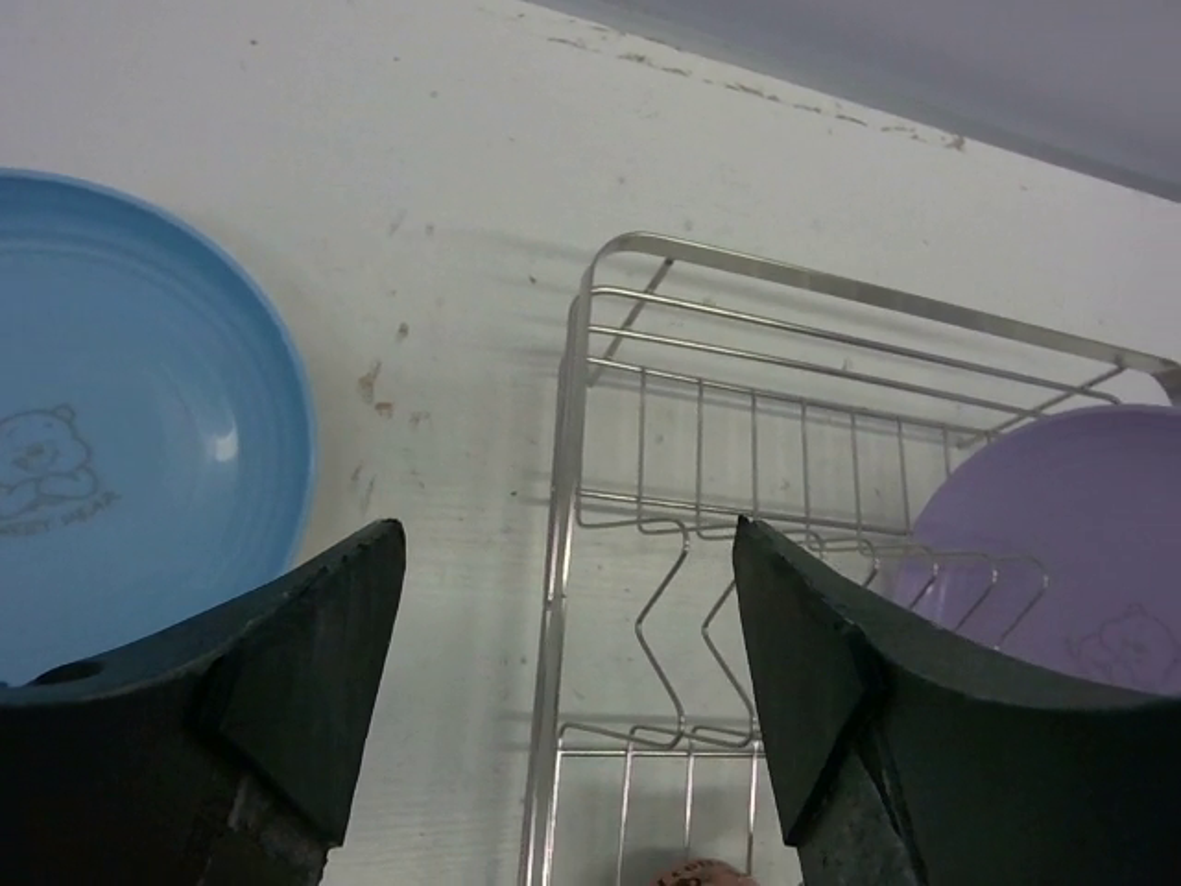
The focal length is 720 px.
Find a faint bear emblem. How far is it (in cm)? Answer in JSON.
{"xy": [43, 453], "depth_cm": 25.4}
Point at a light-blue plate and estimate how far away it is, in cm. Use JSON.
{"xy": [157, 425], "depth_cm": 26.5}
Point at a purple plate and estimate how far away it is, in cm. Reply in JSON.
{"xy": [1073, 499], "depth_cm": 31.2}
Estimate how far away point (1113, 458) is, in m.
0.298
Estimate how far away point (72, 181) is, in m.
0.251
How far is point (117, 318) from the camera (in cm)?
26.7
